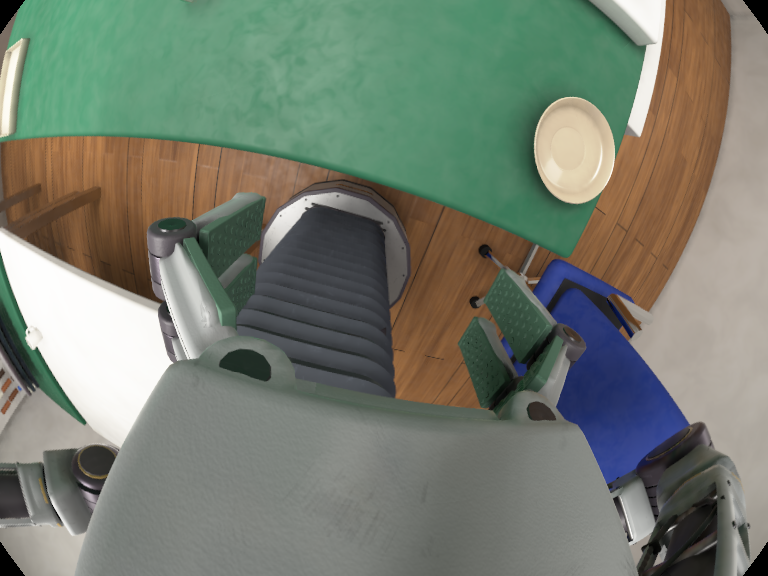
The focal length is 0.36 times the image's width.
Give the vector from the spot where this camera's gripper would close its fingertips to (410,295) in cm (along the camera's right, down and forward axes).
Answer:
(13.9, 4.2, 127.1)

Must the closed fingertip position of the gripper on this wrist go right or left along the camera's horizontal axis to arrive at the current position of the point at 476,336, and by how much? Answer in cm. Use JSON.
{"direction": "right", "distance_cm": 5.1}

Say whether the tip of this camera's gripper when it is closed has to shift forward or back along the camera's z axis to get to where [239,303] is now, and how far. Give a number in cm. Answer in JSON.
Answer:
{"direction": "back", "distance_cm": 2.0}

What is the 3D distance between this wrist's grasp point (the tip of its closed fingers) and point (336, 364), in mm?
256

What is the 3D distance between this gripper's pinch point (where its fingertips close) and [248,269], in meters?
0.058

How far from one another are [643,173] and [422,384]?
1.975 m

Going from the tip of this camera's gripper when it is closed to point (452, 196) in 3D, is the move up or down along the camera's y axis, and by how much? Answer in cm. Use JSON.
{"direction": "up", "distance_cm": 13.1}

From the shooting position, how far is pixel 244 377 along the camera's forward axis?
0.034m

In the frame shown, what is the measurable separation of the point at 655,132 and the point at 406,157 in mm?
1806

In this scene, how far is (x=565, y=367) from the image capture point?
76 mm

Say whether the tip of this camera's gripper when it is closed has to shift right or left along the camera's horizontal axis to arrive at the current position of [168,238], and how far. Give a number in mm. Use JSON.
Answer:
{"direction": "left", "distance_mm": 53}

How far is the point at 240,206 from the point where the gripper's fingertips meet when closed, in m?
0.068

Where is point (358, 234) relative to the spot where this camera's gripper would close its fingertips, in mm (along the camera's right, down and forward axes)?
(-67, -146, 637)

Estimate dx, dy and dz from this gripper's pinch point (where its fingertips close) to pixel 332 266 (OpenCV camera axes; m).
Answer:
(-0.101, -0.040, 0.429)

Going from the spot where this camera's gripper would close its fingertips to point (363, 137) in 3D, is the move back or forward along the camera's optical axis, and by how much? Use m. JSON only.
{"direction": "forward", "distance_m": 0.211}

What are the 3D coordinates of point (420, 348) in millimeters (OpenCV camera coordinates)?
(214, 355, 1592)

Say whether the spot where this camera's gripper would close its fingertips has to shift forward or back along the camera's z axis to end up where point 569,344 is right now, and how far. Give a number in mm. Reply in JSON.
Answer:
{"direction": "back", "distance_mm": 48}

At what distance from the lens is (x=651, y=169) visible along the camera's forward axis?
996 mm

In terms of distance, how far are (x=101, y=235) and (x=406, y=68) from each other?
205.1cm

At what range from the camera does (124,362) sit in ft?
2.001
